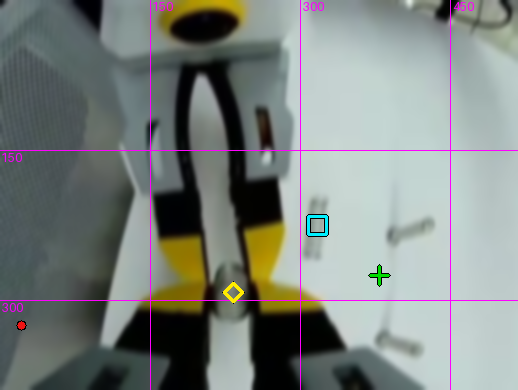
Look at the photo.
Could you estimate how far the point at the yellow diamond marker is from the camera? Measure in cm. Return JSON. {"estimate_cm": 11.7}
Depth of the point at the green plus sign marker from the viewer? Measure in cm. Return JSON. {"estimate_cm": 23.9}
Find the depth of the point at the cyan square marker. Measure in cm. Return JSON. {"estimate_cm": 24.5}
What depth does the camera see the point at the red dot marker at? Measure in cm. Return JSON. {"estimate_cm": 15.9}
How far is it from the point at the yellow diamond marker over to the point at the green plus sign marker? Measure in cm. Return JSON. {"estimate_cm": 17.5}
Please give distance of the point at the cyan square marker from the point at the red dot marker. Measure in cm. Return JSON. {"estimate_cm": 26.9}
